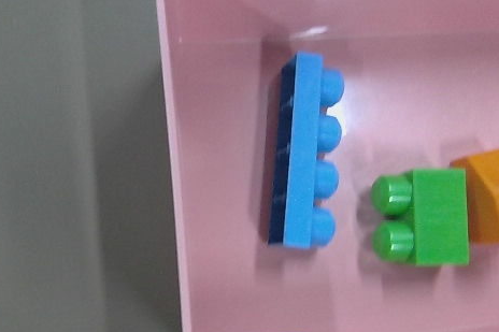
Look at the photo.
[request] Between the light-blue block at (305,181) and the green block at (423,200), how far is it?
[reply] 83 millimetres
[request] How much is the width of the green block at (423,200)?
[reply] 52 millimetres
